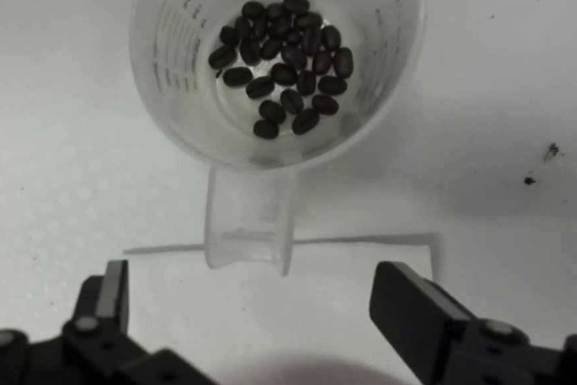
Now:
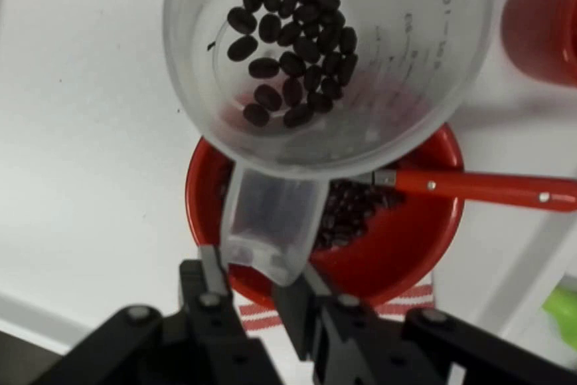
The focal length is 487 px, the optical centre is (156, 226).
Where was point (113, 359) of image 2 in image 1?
on the gripper
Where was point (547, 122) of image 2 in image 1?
out of view
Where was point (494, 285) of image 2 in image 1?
out of view
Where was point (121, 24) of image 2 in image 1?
[59, 277]
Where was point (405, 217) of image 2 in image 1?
out of view
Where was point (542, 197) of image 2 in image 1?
out of view
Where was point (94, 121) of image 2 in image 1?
out of view
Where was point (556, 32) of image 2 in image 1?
out of view
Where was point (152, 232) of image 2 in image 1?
out of view
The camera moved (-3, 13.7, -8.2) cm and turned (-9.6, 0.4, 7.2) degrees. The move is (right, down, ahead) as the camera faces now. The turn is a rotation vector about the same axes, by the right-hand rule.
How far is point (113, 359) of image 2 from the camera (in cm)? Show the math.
Match in image 1: it moves with the camera, so can't triangulate
Estimated depth: about 10.4 cm
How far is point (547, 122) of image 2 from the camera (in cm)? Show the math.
Match in image 1: out of view, so can't triangulate
Estimated depth: about 31.9 cm
